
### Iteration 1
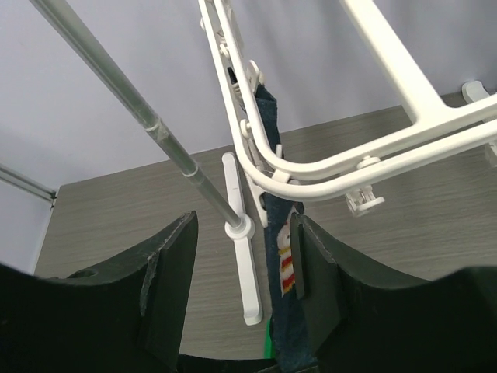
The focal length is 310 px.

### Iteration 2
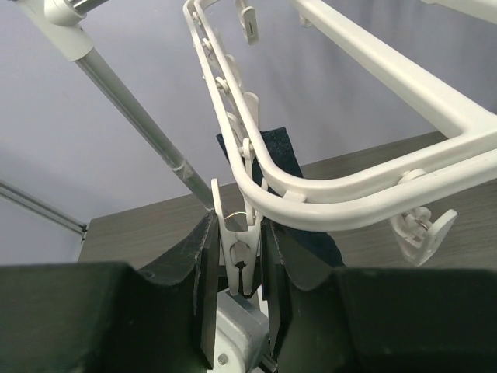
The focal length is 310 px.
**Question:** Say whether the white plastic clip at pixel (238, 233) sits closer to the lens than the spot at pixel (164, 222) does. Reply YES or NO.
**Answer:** YES

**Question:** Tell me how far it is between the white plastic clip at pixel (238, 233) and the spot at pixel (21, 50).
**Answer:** 57.3 cm

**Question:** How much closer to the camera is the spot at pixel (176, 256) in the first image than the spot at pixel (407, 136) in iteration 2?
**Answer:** 55.0 cm

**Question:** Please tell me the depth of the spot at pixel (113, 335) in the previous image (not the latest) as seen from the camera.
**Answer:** 6.4 cm

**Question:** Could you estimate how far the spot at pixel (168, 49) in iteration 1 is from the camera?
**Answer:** 51.2 cm

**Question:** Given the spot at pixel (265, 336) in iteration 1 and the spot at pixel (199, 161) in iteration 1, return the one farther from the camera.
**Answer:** The spot at pixel (199, 161) in iteration 1

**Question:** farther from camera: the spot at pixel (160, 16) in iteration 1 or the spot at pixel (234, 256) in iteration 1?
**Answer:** The spot at pixel (234, 256) in iteration 1

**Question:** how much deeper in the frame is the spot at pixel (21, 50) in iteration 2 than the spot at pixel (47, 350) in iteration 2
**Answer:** 46.8 cm

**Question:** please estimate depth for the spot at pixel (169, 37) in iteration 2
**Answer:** 47.6 cm

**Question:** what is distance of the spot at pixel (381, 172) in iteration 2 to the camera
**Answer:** 11.5 cm

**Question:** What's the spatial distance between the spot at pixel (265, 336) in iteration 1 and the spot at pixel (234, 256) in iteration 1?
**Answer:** 15.9 cm

